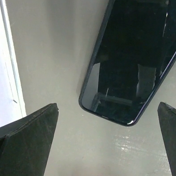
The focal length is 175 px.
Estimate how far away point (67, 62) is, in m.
0.196
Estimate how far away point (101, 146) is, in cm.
26.2
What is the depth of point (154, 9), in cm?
14.1
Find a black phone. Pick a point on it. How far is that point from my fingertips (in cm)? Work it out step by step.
Where the fingertips would meet: pixel (107, 107), depth: about 14.9 cm
Black phone: pixel (139, 49), depth: about 16.1 cm
Ahead = object depth - fingertip depth = 16.1 - 14.9 = 1.2 cm
Right of the fingertips: about 3.0 cm
Down from the fingertips: about -5.2 cm
Straight-line distance = sqrt(ahead^2 + right^2 + down^2) = sqrt(1.2^2 + 3.0^2 + (-5.2)^2) = 6.1 cm
